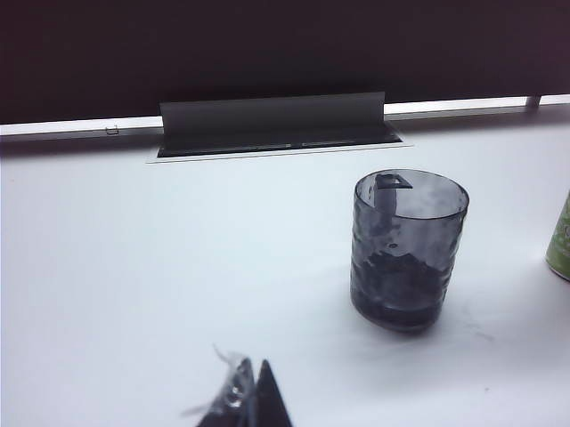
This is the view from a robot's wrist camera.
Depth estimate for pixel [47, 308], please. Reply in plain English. Its depth is about 32.4 cm.
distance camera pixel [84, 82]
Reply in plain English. Depth: 61.8 cm.
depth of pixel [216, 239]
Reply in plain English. I'd estimate 40.3 cm.
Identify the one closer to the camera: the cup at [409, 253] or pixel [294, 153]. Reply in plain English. The closer one is the cup at [409, 253].
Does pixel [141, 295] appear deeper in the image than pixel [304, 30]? no
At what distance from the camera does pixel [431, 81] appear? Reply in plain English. The depth is 69.5 cm.
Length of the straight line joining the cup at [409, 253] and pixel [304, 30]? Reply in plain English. roughly 47.4 cm
